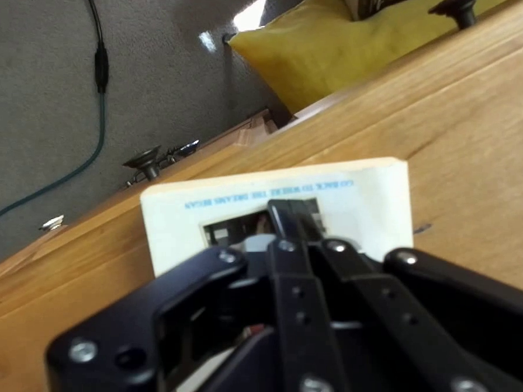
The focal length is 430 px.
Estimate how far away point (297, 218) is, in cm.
14.9
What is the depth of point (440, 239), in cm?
18.5
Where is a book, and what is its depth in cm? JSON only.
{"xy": [204, 212], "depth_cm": 17.5}
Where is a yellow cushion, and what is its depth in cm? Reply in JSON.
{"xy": [316, 51], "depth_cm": 41.2}
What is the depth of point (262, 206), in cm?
17.2
